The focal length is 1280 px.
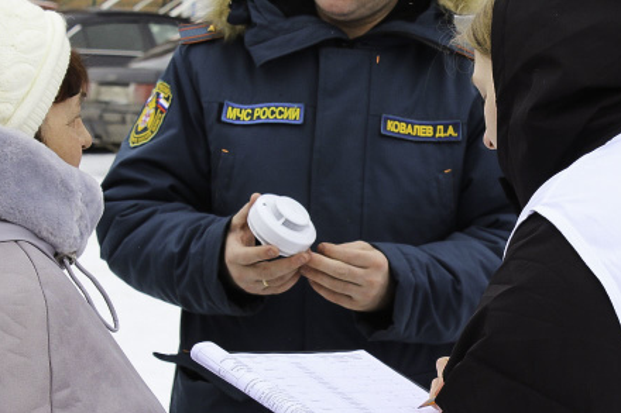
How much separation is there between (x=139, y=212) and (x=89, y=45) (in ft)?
40.7

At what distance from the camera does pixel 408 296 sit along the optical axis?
2.36 meters

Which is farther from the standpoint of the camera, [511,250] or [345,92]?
[345,92]

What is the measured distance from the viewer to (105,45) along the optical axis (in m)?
14.9

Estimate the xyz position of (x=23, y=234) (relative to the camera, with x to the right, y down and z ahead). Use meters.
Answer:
(-0.40, 0.04, 1.80)

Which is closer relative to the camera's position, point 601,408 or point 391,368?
point 601,408

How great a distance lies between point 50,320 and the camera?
1729mm

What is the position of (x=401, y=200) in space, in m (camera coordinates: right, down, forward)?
(0.18, -0.01, 2.53)

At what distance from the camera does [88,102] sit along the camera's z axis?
12634mm

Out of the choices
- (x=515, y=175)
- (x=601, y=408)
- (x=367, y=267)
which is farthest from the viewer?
(x=367, y=267)

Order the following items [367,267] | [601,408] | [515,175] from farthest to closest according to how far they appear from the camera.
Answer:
[367,267] → [515,175] → [601,408]

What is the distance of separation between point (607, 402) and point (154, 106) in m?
1.48

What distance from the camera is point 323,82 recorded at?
2545 millimetres

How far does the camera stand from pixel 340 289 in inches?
92.1

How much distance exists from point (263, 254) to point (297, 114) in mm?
395

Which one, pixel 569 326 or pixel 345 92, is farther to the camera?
pixel 345 92

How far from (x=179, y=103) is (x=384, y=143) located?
0.43m

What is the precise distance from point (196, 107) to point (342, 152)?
0.32 m

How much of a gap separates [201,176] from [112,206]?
0.62 ft

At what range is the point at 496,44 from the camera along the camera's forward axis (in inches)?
64.8

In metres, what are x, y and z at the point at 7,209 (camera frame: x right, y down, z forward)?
(-0.42, 0.00, 1.80)

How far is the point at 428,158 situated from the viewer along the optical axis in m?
2.55

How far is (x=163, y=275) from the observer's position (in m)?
2.48
